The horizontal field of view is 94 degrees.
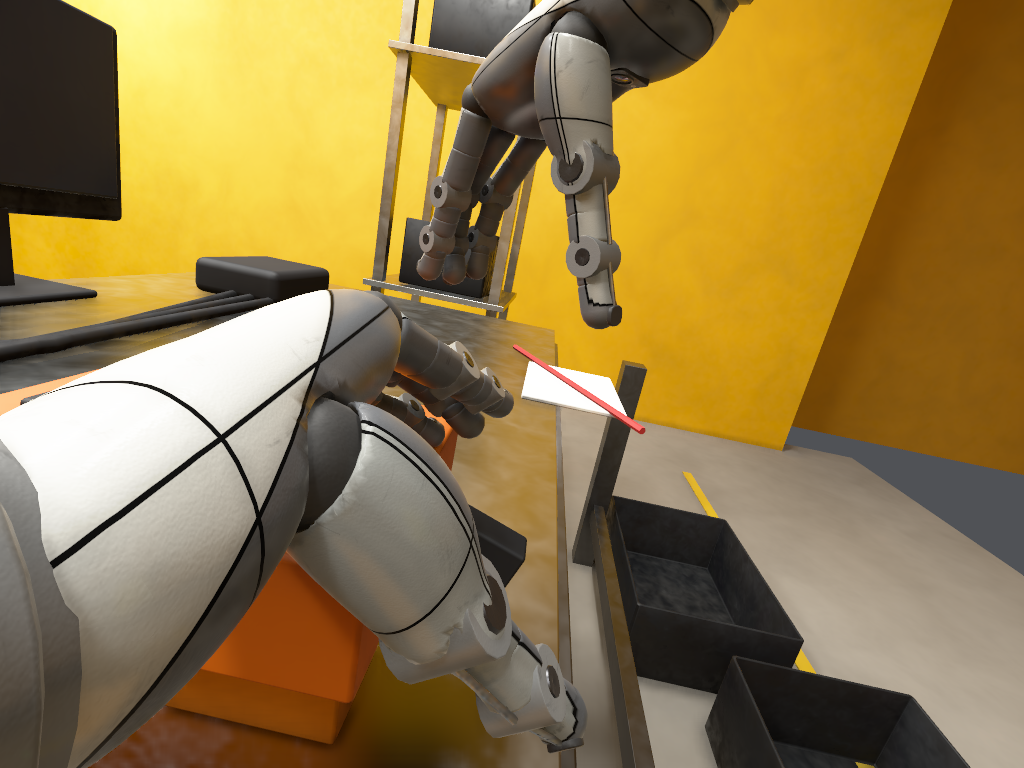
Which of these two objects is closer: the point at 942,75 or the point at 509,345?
the point at 509,345

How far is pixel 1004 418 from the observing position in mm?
4016

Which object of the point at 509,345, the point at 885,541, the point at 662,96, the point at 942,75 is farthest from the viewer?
the point at 942,75

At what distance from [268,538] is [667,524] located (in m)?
1.890

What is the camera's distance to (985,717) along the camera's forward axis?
138.4 centimetres

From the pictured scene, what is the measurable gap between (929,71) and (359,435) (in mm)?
5018

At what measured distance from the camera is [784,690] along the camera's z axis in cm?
112.5

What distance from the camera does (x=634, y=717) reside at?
0.889 meters

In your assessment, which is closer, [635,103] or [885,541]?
[885,541]

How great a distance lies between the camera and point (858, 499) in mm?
2828

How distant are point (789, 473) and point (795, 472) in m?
0.073

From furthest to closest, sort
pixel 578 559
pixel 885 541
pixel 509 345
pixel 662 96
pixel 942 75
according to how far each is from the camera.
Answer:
1. pixel 942 75
2. pixel 662 96
3. pixel 885 541
4. pixel 578 559
5. pixel 509 345

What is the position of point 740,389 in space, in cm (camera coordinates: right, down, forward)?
(158.9, 3.8, 335.3)

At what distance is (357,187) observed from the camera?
3.213 metres

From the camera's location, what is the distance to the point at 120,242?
3.445 meters

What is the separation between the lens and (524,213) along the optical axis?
2.025 m

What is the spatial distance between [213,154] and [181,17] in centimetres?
79.6

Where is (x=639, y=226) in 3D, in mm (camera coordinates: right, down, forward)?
(828, -1023, 3131)

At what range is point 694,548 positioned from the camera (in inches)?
70.90

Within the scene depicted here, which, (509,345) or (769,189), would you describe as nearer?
(509,345)

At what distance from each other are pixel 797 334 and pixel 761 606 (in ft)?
7.775

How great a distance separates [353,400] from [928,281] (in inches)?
197.74

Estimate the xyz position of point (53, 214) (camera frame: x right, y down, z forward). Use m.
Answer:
(-0.811, -0.300, 0.853)
